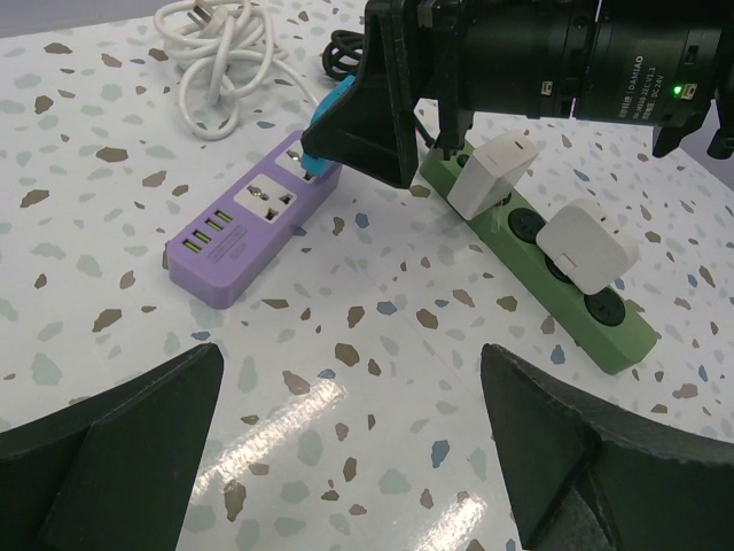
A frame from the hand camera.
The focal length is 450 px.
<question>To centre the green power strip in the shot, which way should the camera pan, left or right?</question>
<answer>right</answer>
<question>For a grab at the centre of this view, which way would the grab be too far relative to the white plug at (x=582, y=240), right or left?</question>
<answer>left</answer>
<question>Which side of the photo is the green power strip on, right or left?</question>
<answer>right</answer>
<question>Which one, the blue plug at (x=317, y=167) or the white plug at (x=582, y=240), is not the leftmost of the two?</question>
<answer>the white plug</answer>
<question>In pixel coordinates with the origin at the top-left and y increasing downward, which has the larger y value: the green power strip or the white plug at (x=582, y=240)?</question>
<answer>the green power strip</answer>
